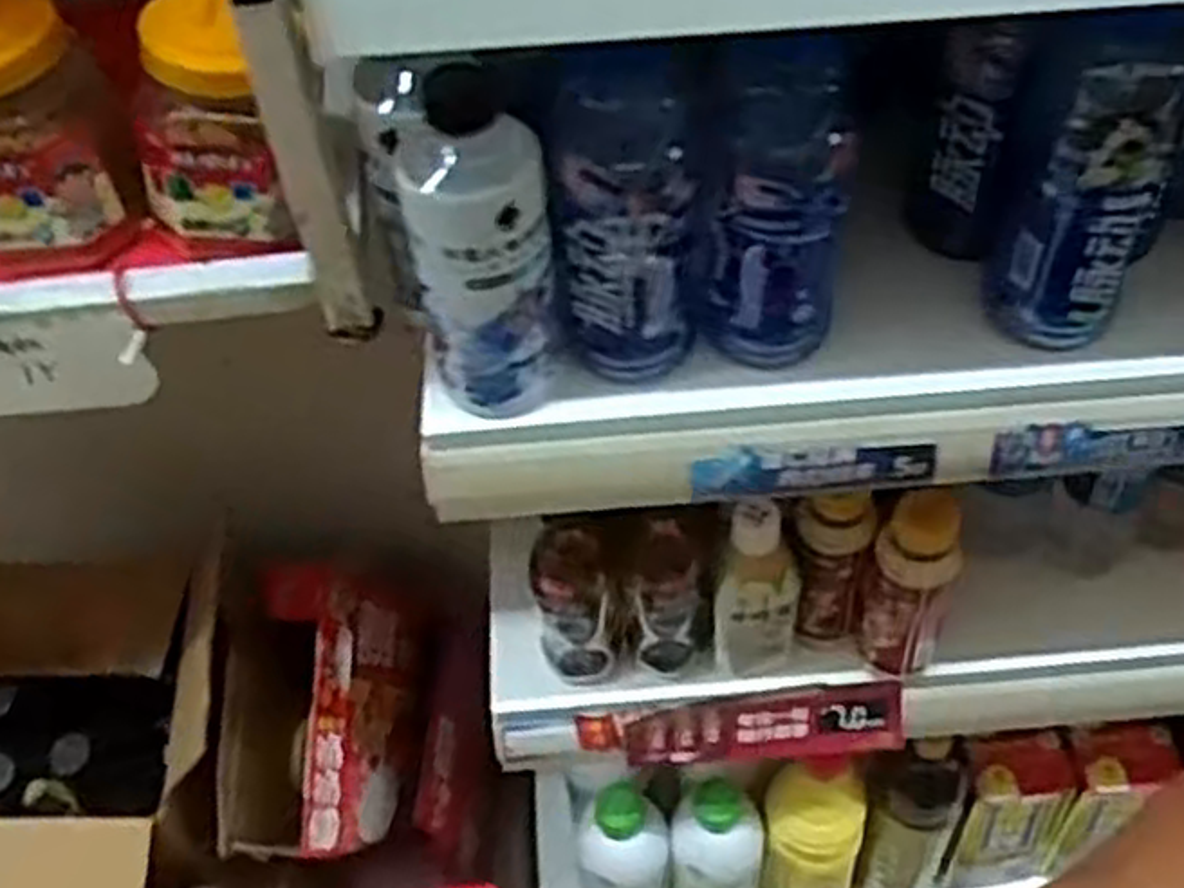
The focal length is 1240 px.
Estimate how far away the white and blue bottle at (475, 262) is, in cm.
58.7
